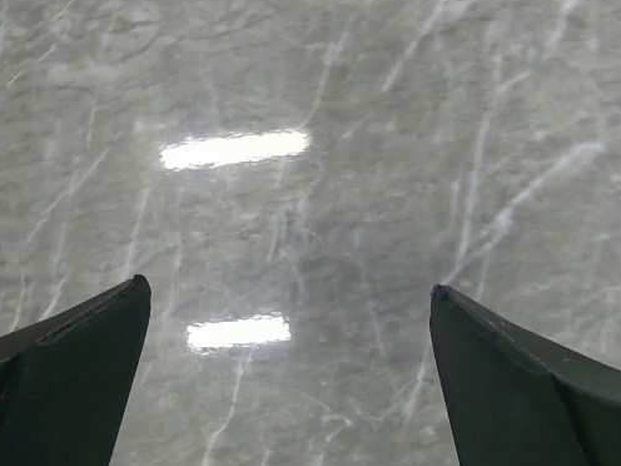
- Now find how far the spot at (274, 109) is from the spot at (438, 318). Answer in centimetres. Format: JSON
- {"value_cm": 24.9}
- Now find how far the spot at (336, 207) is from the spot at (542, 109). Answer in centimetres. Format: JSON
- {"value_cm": 16.8}
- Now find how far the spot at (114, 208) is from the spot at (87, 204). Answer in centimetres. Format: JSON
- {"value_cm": 2.0}
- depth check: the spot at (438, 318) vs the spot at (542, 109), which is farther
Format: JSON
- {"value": "spot at (542, 109)"}
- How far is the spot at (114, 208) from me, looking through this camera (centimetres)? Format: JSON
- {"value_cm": 35.7}
